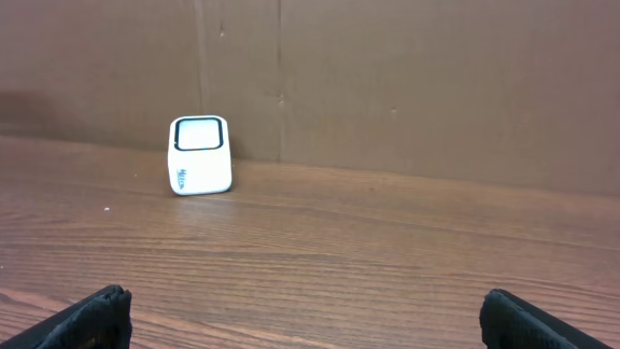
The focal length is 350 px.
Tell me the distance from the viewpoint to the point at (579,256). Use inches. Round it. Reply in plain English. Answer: Looks like 16 inches.
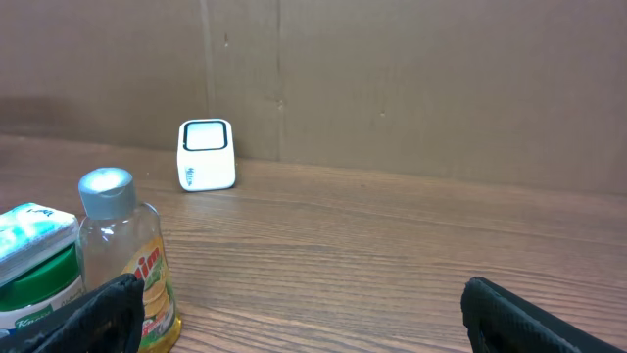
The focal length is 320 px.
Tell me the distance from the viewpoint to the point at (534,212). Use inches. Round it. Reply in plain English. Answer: Looks like 20 inches.
